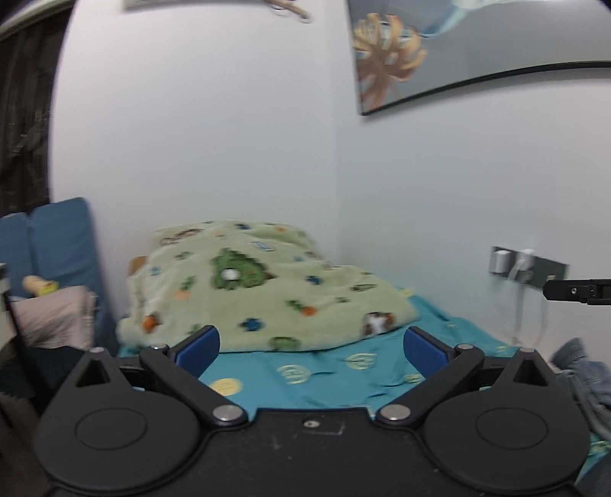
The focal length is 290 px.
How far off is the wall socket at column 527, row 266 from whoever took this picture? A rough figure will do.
56 centimetres
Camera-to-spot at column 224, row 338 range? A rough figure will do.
68 centimetres
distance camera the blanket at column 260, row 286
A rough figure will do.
80 centimetres
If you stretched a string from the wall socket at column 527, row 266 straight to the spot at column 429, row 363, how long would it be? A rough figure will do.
66 centimetres
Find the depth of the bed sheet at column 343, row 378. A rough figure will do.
61 centimetres
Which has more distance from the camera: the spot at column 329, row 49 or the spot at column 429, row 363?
The spot at column 329, row 49
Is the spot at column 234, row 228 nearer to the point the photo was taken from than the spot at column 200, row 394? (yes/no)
No
